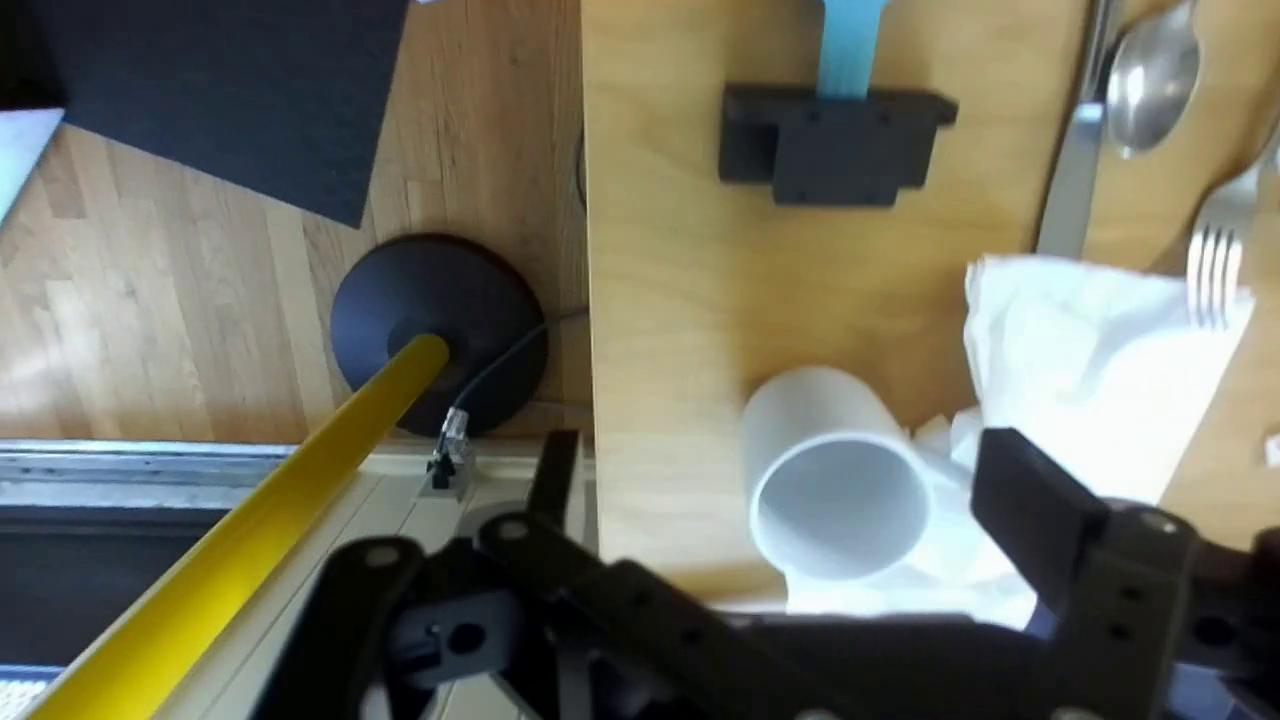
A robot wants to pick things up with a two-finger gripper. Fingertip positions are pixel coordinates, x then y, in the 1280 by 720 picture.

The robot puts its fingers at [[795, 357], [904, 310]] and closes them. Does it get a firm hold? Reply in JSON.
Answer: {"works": false, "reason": "misses"}

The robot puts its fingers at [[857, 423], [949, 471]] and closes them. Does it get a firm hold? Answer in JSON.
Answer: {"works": false, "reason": "finger_hits_object"}

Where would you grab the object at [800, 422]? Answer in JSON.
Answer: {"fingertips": [[735, 441], [926, 437]]}

